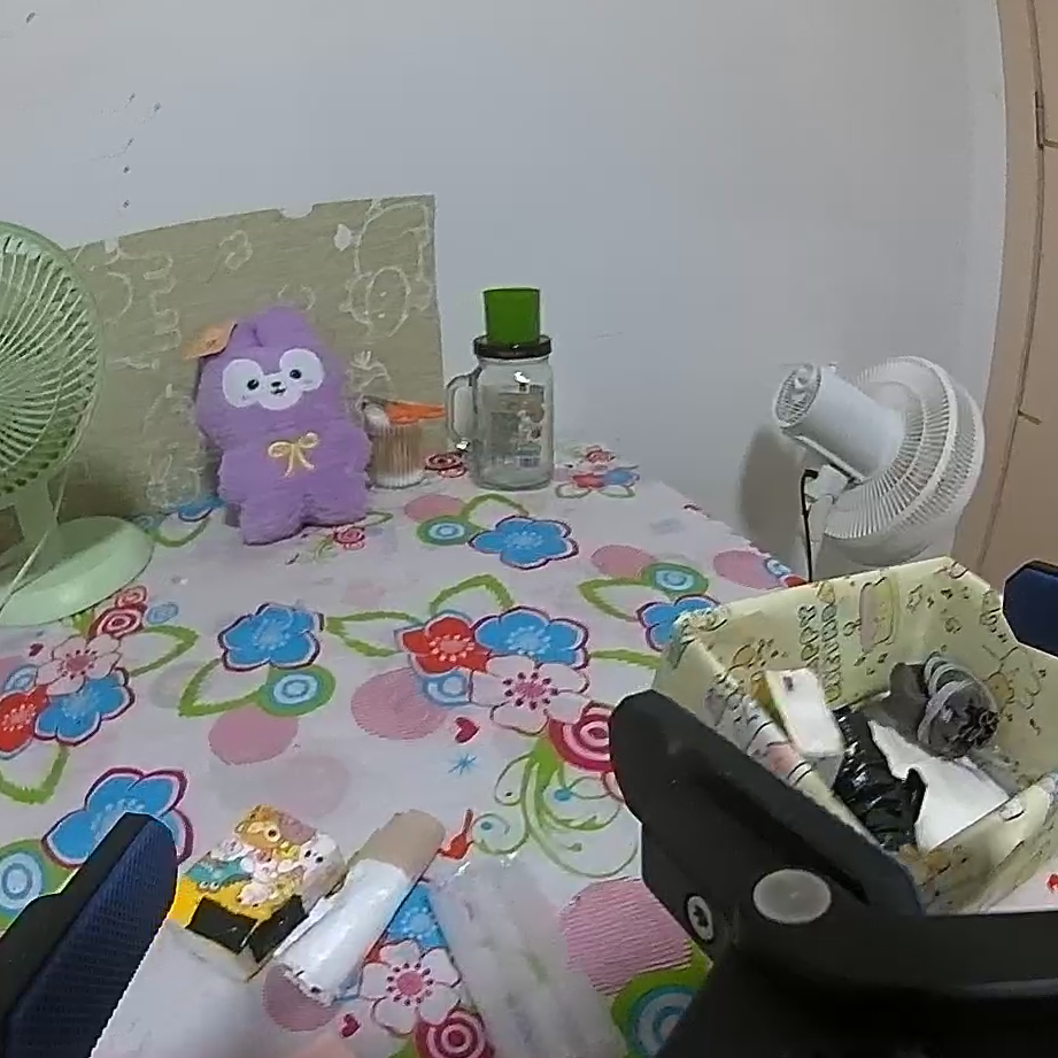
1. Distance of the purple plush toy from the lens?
Approximately 57.5 cm.
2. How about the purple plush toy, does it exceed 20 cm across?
no
